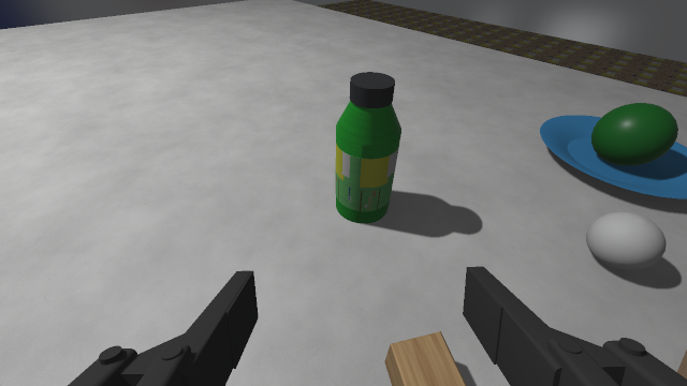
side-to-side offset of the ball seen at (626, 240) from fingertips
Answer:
18.8 cm to the right
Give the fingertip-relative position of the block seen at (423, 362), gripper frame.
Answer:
3.3 cm to the right, then 4.9 cm down, then 1.6 cm forward
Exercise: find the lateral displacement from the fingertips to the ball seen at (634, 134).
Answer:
27.3 cm to the right
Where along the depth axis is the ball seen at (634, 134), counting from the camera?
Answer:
28.1 cm
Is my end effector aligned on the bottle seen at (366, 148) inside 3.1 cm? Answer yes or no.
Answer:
no
